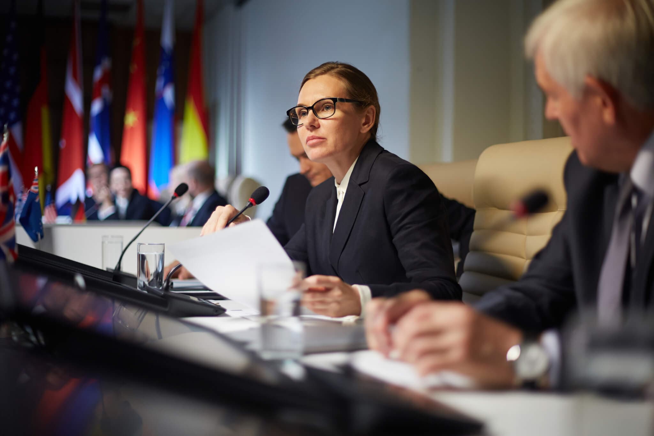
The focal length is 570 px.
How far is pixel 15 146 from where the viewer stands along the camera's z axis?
450cm

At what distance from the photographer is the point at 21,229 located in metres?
2.59

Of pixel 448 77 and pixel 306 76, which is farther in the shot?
pixel 448 77

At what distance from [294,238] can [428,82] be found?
215cm

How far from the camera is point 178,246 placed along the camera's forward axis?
1.07 m

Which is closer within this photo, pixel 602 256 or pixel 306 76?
pixel 602 256

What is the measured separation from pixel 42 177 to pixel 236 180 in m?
1.81

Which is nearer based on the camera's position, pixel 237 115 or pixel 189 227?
pixel 189 227

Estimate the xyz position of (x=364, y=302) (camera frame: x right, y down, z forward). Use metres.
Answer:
(0.07, 0.15, 1.02)

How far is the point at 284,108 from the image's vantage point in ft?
20.0

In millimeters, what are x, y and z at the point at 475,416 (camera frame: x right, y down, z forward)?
(122, 164, 470)

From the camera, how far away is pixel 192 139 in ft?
22.8

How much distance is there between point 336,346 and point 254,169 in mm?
6568

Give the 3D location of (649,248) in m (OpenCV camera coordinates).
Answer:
(0.40, 0.04, 0.71)

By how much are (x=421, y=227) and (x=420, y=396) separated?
89 centimetres

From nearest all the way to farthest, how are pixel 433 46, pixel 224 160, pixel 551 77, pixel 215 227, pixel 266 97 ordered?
pixel 551 77, pixel 215 227, pixel 433 46, pixel 266 97, pixel 224 160

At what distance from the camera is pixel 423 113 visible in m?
3.62

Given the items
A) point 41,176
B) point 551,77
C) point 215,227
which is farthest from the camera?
point 41,176

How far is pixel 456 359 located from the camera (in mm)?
561

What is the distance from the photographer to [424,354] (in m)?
0.57

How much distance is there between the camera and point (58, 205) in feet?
19.0

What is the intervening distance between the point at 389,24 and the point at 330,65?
2453 mm

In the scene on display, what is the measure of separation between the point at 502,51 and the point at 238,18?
4.96 metres
